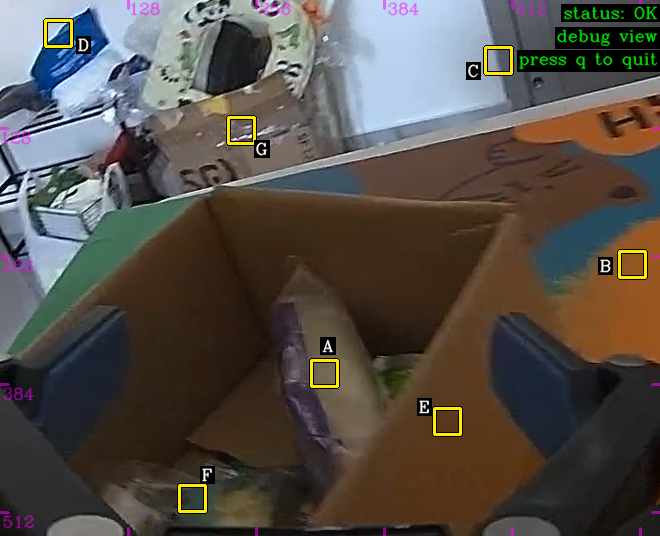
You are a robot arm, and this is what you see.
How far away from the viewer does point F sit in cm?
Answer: 26.5 centimetres.
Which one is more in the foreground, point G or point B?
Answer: Point B.
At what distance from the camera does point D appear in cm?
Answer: 189.8 centimetres.
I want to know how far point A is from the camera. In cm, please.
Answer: 27.2 centimetres.
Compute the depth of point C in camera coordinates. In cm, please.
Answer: 188.6 centimetres.
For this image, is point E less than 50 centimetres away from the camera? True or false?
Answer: True.
